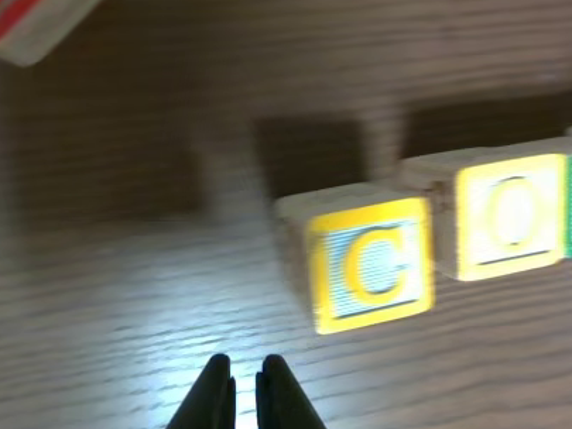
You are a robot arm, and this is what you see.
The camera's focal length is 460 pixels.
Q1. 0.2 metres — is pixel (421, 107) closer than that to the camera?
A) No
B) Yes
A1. B) Yes

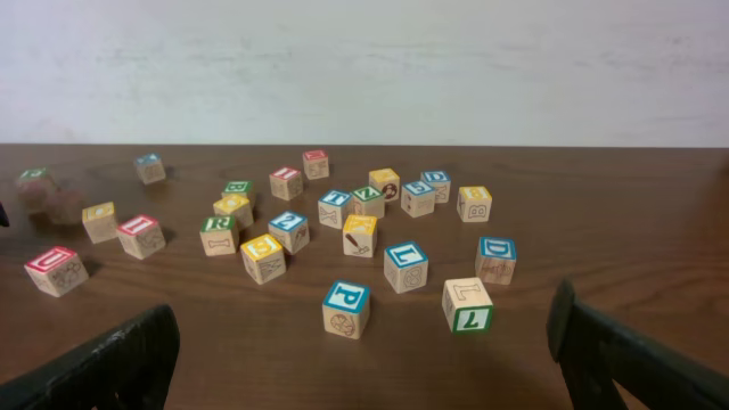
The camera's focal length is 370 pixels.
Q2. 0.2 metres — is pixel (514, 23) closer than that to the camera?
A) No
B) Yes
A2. A) No

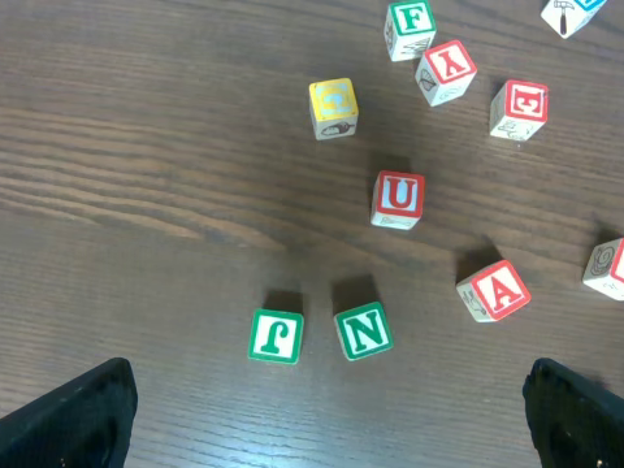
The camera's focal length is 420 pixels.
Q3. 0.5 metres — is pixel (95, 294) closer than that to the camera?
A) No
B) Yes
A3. B) Yes

